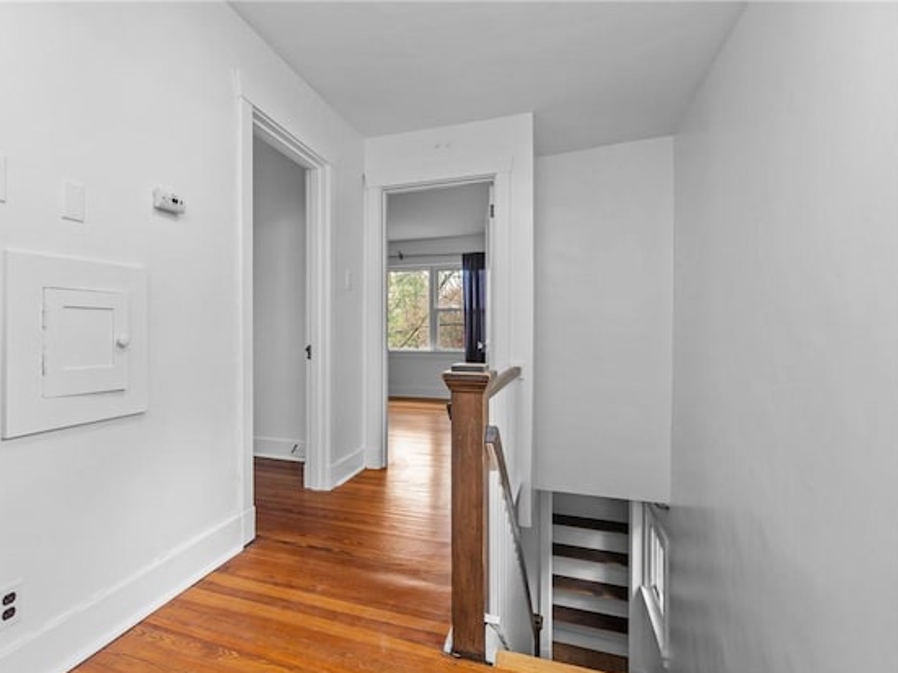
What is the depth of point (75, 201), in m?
1.450
